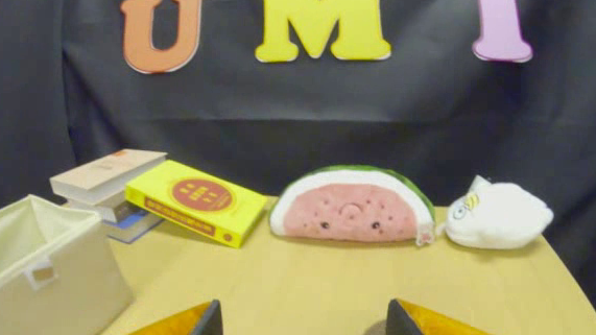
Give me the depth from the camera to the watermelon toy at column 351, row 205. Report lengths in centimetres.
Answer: 58.2
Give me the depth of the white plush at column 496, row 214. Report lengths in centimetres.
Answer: 49.8
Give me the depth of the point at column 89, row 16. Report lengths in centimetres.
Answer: 87.7
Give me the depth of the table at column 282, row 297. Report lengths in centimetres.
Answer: 46.1
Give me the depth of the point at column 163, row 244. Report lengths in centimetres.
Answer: 61.3
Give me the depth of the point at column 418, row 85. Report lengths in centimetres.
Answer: 78.3
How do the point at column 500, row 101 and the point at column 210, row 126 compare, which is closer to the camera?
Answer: point at column 500, row 101
